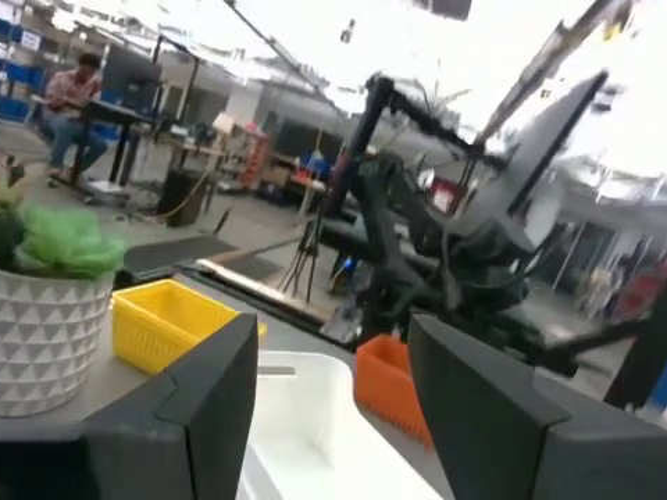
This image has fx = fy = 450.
Is the plant pot at x=20, y=327 nearer than 51 centimetres to the camera or not?

yes

Is the point at x=228, y=125 nearer than 710 centimetres to the camera or not?

yes

Is the point at x=332, y=327 nearer than 34 centimetres to the camera or not?

no

